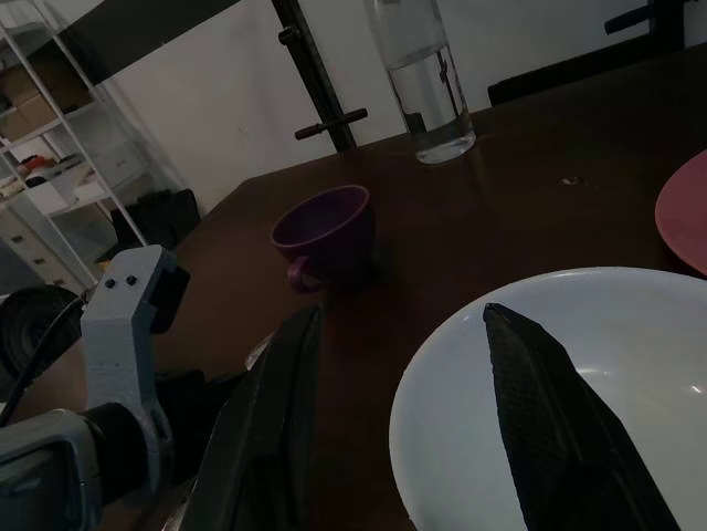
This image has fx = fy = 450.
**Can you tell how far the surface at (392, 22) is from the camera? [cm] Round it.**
The surface at (392, 22) lies at roughly 43 centimeters from the camera.

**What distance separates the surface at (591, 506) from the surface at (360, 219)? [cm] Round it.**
Measured in 3D, the distance from the surface at (591, 506) to the surface at (360, 219) is 29 centimeters.

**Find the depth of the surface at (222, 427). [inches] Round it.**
The surface at (222, 427) lies at roughly 3 inches from the camera.

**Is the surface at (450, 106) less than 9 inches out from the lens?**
no

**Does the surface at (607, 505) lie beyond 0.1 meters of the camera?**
no

